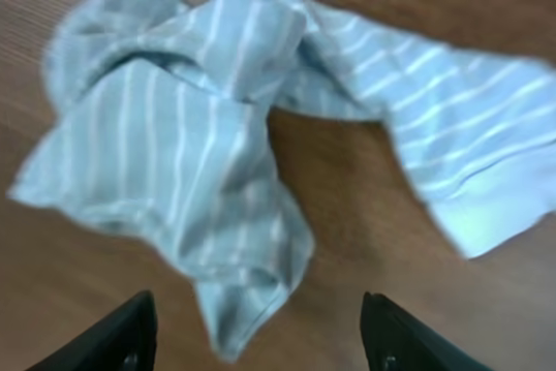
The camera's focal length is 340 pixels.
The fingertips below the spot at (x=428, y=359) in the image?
no
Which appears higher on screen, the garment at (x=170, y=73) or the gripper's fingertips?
the garment at (x=170, y=73)
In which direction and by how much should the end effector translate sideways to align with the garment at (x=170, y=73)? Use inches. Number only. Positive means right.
-1
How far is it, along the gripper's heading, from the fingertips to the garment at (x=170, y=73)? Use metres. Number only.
0.03
